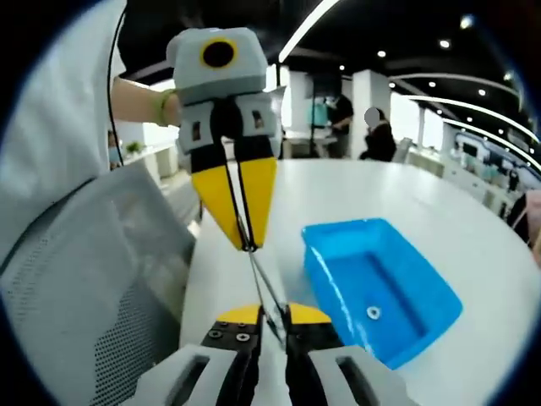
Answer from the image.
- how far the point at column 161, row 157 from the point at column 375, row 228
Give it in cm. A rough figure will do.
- about 398 centimetres
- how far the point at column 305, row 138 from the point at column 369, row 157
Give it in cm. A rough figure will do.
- about 80 centimetres
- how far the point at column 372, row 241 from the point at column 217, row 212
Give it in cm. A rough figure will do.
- about 22 centimetres
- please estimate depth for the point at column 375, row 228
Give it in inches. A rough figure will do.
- about 9 inches
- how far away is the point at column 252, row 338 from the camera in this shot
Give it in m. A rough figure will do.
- about 0.06 metres
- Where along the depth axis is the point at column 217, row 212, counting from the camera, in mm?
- about 97 millimetres
